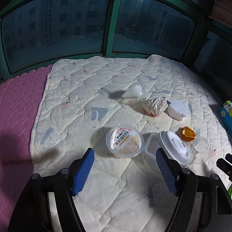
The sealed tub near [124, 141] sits 0.20 metres from the camera.
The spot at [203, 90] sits 0.45 metres from the camera.
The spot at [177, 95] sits 0.37 metres from the camera.
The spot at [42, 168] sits 0.16 metres from the camera.
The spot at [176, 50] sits 0.60 metres from the camera.
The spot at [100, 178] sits 0.18 metres from the camera.
